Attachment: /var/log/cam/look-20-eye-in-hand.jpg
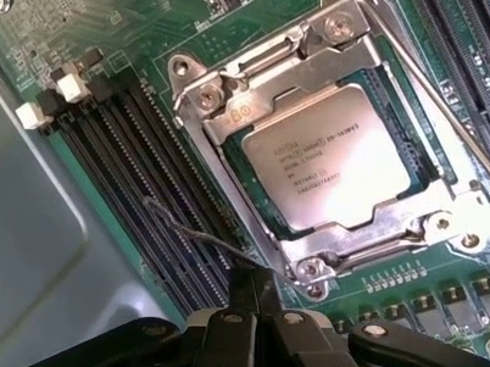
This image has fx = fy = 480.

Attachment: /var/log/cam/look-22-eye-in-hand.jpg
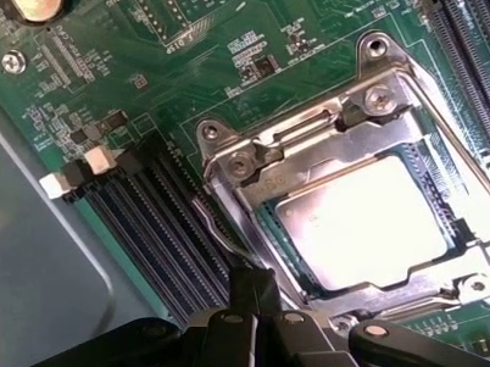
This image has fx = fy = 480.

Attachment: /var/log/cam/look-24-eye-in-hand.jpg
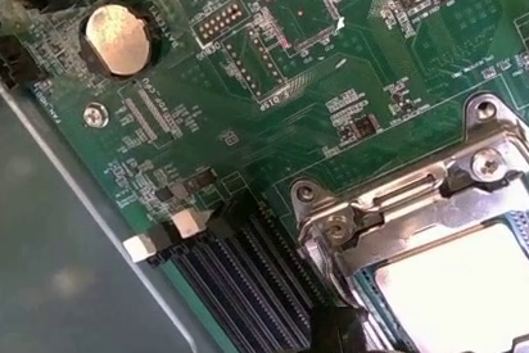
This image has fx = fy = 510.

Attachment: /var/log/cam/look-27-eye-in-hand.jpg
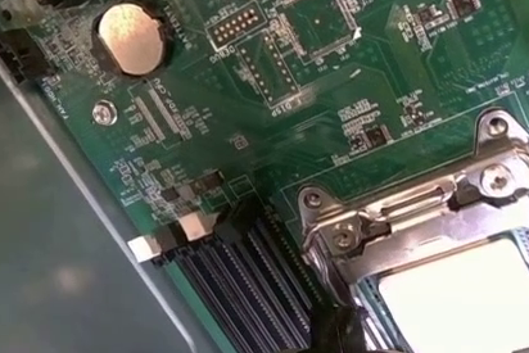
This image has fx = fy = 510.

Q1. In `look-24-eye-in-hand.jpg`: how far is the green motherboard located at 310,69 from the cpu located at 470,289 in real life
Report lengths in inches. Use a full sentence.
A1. The estimated distance from the green motherboard located at 310,69 to the cpu located at 470,289 is 3.1 in.

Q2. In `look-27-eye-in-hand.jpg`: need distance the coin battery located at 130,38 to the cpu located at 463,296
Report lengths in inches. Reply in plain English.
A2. Straight-line distance, the coin battery located at 130,38 to the cpu located at 463,296: 4.8 in.

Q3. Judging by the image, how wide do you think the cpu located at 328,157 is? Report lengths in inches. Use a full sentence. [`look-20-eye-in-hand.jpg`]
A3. A gripper closing on the cpu located at 328,157 needs an opening of about 1.7 in.

